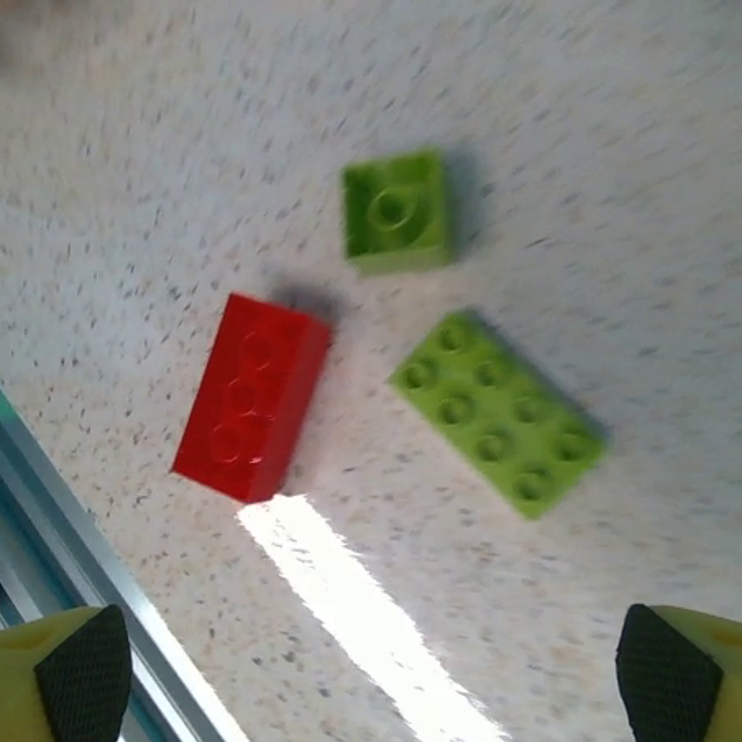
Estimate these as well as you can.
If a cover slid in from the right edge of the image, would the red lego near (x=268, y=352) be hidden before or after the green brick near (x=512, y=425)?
After.

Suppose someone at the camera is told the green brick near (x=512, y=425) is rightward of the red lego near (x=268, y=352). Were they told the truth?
Yes.

